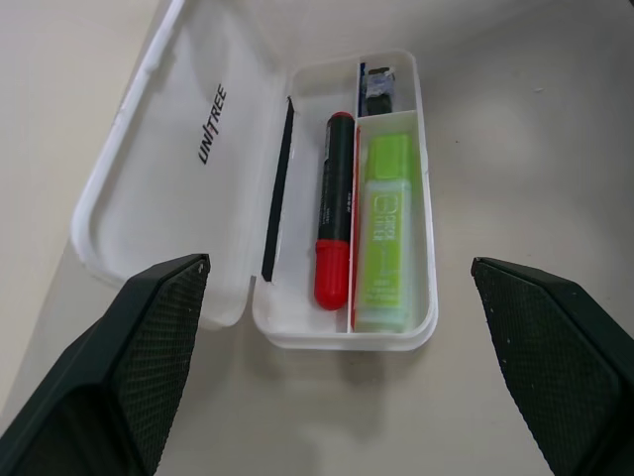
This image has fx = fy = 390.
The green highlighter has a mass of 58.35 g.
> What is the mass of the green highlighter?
The green highlighter has a mass of 58.35 g.
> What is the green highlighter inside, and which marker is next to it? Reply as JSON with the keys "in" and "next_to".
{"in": "white case", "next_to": "black and red marker"}
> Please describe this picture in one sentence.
An open white case with compartments sits on a pale surface between two dark gripper fingers, holding a black and red marker, a lime-green highlighter and a small dark item.
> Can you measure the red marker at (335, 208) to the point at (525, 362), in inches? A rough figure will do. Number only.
6
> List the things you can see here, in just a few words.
White case, black and red marker, green highlighter, small dark item, gripper fingers
